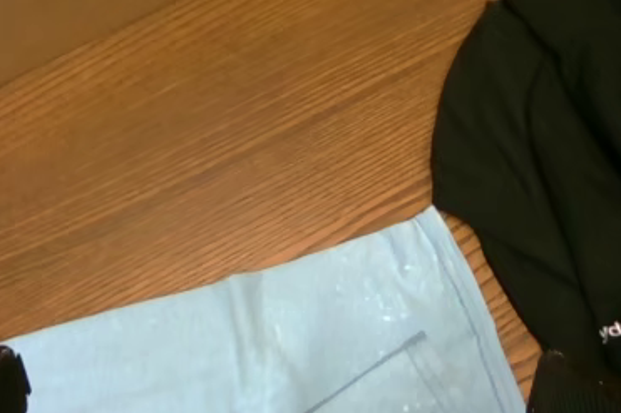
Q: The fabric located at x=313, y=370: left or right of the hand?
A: right
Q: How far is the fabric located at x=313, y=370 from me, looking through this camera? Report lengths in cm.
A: 33.4
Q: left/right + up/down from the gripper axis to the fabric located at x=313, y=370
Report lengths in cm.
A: 2.1 right, 17.5 down
